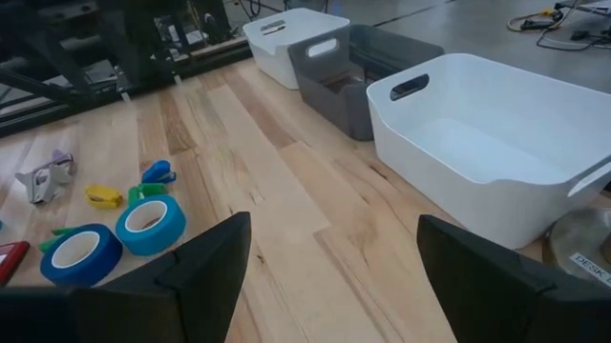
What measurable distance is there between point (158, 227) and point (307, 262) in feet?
0.486

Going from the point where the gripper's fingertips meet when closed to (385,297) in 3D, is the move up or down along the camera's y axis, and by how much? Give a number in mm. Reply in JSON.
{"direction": "down", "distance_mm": 77}

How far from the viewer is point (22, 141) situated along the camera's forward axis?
1.820 feet

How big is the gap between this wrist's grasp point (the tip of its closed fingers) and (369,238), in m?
0.182

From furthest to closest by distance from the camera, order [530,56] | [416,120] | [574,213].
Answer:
[530,56] > [416,120] > [574,213]

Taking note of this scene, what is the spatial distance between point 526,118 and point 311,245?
251 millimetres

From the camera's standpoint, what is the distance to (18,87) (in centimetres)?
55.6

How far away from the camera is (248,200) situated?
0.344m

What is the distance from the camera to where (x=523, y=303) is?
61 millimetres

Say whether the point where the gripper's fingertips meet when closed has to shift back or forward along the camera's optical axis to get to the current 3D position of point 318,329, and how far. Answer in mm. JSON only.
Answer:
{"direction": "forward", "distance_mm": 118}

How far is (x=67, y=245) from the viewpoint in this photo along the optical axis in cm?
30.3

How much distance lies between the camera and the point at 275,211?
1.066ft

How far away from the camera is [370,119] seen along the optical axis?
36.8 centimetres

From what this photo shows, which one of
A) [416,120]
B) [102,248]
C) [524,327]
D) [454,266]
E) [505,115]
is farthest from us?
[416,120]

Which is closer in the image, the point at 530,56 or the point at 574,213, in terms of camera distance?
the point at 574,213

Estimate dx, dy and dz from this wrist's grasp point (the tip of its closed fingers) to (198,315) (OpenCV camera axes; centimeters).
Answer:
(-3.4, 1.2, -4.2)

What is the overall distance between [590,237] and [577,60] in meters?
2.707

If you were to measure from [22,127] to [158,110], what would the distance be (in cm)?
27.6

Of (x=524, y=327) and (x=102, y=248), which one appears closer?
(x=524, y=327)

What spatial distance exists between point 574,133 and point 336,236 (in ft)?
0.764

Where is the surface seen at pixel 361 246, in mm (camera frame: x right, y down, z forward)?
(49, 65, 275)

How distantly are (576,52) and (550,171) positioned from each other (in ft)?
9.037

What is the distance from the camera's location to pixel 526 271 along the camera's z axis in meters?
0.065

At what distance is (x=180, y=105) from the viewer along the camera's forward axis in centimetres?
56.7

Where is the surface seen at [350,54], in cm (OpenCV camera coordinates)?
(7.8, -20.8, 54.4)

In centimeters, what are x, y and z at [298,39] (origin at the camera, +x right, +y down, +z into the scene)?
(-1.6, -27.5, 63.7)

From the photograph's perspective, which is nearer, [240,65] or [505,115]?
[505,115]
